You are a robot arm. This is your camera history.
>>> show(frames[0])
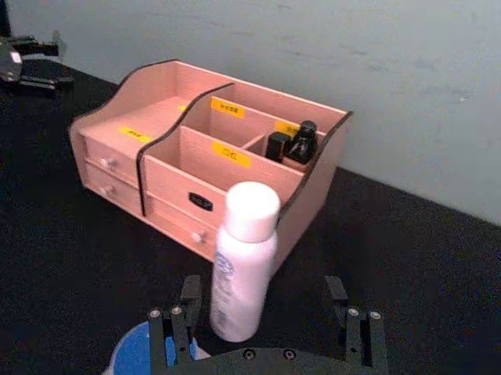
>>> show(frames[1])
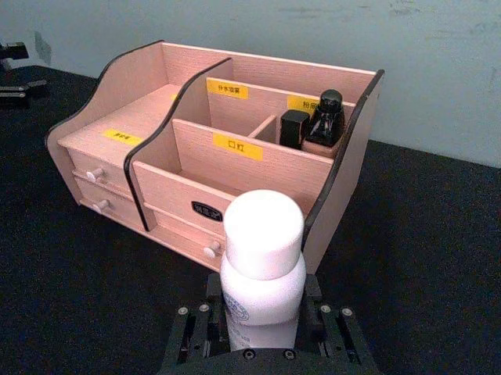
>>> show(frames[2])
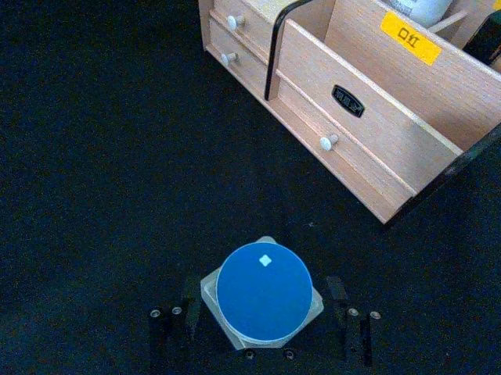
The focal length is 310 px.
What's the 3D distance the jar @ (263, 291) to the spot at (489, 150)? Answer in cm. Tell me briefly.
Best guess: 27.7 centimetres.
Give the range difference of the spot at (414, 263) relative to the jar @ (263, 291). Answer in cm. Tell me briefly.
Roughly 6.9 centimetres.
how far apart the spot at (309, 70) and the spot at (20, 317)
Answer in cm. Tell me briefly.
I get 27.6 centimetres.
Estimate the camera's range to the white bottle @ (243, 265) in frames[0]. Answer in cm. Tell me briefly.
Roughly 20.5 centimetres.
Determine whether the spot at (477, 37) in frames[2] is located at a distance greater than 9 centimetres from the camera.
yes
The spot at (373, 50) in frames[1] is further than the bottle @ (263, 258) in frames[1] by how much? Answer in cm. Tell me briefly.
It's 26.9 centimetres farther away.
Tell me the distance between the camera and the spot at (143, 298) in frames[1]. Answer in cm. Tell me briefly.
It's 26.6 centimetres away.
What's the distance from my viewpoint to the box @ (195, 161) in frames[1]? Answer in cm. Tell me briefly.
It's roughly 31.0 centimetres from the lens.
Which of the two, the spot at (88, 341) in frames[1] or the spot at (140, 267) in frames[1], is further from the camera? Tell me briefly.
The spot at (140, 267) in frames[1] is deeper.
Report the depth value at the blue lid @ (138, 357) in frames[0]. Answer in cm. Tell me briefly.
Looks like 20.3 centimetres.
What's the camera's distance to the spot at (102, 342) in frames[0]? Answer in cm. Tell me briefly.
The spot at (102, 342) in frames[0] sits about 25.5 centimetres away.
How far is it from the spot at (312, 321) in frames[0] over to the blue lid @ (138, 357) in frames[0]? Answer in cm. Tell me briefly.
Close to 16.2 centimetres.
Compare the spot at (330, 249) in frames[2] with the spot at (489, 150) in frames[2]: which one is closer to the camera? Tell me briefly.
The spot at (330, 249) in frames[2].
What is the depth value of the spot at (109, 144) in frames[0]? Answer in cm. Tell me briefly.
Its depth is about 35.1 centimetres.
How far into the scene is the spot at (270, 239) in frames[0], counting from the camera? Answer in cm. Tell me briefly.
The depth is 20.7 centimetres.
